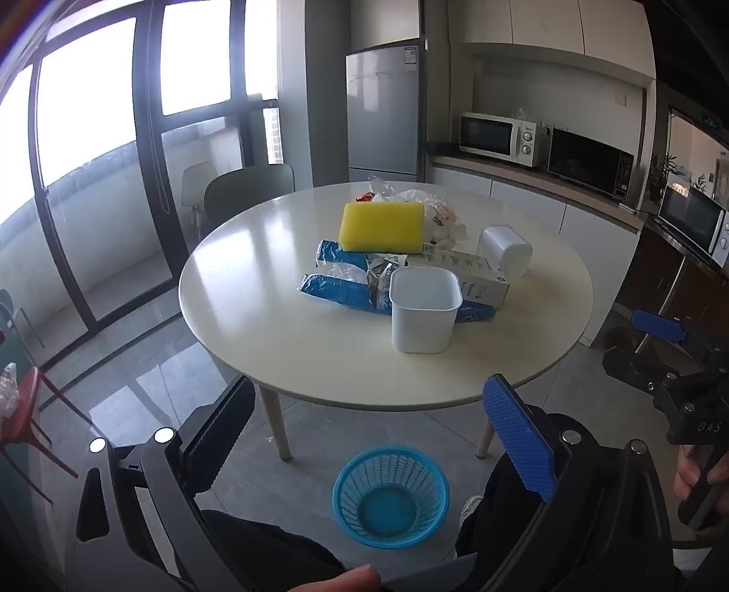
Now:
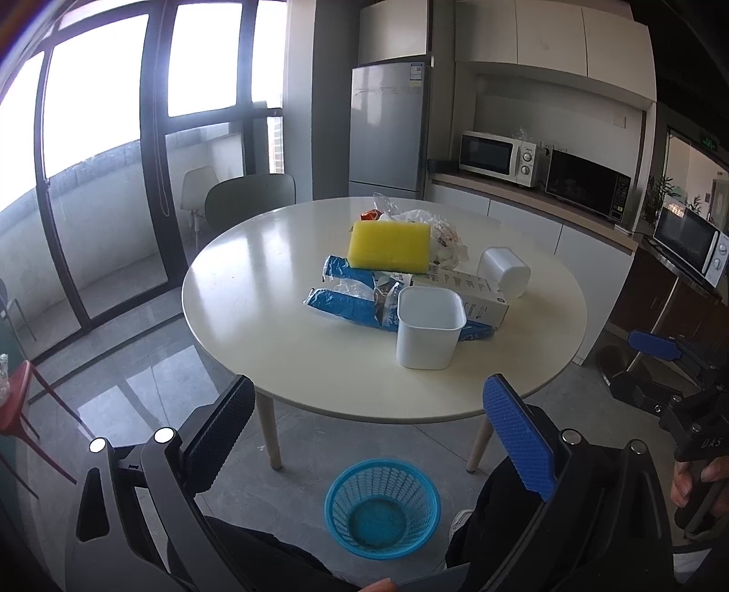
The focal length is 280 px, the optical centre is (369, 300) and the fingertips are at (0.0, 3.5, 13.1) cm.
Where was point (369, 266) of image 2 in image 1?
[362, 248]
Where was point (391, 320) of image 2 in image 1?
[386, 303]
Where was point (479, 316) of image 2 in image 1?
[478, 296]
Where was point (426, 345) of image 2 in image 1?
[421, 328]
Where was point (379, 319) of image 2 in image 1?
[374, 303]
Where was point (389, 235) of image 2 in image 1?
[381, 216]
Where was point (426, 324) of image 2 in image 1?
[421, 305]
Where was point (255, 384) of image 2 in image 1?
[255, 380]
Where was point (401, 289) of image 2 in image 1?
[394, 270]
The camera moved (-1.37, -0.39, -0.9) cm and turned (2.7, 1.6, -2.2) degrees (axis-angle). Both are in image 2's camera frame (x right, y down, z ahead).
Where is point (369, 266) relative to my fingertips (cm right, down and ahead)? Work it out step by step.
Same point in image 1: (362, 248)
Lens distortion: small
Without the rotation = (362, 248) rotated by (-2.7, -1.6, 2.2) degrees = (356, 261)
Disparity in x = 356 - 369 = -13 px
Pixels from centre = 356 - 369 = -13 px
Depth = (focal length · move right - pixels from centre · move ahead) / disparity = (280 · (-1.37) - (-13) · (-0.9)) / (-13) = (-383.6 - 11.7) / (-13) = -395.3 / (-13) = 30.4 cm
Right of the camera = (x - centre x) · depth / focal length = (369 - 369) · 30.4 / 280 = 0.0 cm
Down from the camera = (y - centre y) · depth / focal length = (266 - 300) · 30.4 / 280 = -3.7 cm
From the fingertips = (right, down, depth) - fingertips = (0.0, -3.7, 30.4) - (0.0, 3.5, 13.1) = (0.0, -7.2, 17.3) cm
Between the fingers? no
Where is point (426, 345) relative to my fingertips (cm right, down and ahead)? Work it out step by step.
Same point in image 1: (421, 328)
Lens distortion: small
Without the rotation = (421, 328) rotated by (-2.7, -1.6, 2.2) degrees = (412, 343)
Disparity in x = 412 - 426 = -14 px
Pixels from centre = 412 - 369 = 43 px
Depth = (focal length · move right - pixels from centre · move ahead) / disparity = (280 · (-1.37) - 43 · (-0.9)) / (-14) = (-383.6 - (-38.7)) / (-14) = -344.9 / (-14) = 24.6 cm
Right of the camera = (x - centre x) · depth / focal length = (426 - 369) · 24.6 / 280 = 5.0 cm
Down from the camera = (y - centre y) · depth / focal length = (345 - 300) · 24.6 / 280 = 4.0 cm
From the fingertips = (right, down, depth) - fingertips = (5.0, 4.0, 24.6) - (0.0, 3.5, 13.1) = (5.0, 0.5, 11.5) cm
Between the fingers? no
